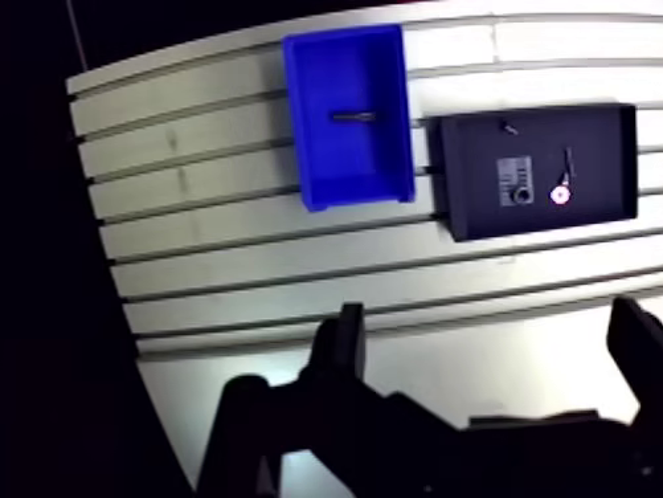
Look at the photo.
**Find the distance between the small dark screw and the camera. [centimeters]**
52 centimeters or so.

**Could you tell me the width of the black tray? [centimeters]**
13 centimeters or so.

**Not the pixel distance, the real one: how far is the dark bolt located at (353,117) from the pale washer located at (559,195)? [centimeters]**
Approximately 23 centimeters.

